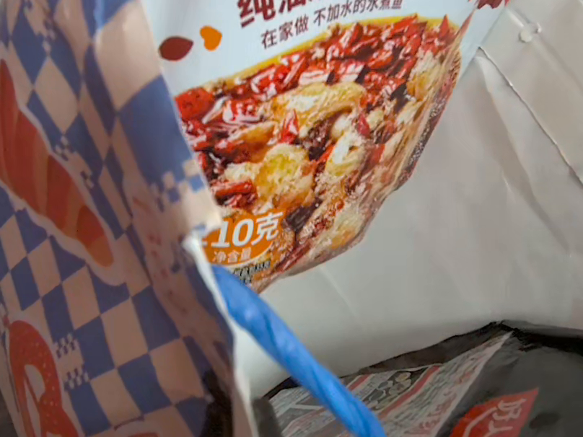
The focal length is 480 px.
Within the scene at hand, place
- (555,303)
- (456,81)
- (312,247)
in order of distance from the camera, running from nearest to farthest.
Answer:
(312,247), (456,81), (555,303)

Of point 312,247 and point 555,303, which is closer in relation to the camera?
point 312,247

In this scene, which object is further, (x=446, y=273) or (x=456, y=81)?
(x=446, y=273)

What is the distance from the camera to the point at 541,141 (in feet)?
0.813

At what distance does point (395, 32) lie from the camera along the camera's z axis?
0.157m

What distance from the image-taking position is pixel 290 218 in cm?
17.9

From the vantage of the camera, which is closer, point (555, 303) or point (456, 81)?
point (456, 81)

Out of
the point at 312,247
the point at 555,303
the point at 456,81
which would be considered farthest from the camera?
the point at 555,303

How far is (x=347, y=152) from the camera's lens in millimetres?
178

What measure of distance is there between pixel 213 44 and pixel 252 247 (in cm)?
7.7

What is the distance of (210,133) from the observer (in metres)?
0.131

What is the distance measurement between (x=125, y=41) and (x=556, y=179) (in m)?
0.238

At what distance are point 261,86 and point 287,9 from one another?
0.068 feet

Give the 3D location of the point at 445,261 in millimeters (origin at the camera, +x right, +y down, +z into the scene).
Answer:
(83, 20, 284)

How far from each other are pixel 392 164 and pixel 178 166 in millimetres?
160

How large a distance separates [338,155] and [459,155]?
0.116 m

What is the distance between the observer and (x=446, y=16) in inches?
6.82

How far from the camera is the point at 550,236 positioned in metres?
0.261

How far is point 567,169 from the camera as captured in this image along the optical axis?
0.247 metres

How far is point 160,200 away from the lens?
0.072m

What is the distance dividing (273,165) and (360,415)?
81 mm

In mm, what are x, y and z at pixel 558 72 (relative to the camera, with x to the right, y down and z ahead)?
(123, -65, 235)

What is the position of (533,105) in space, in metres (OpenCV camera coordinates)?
(0.115, -0.053, 0.244)
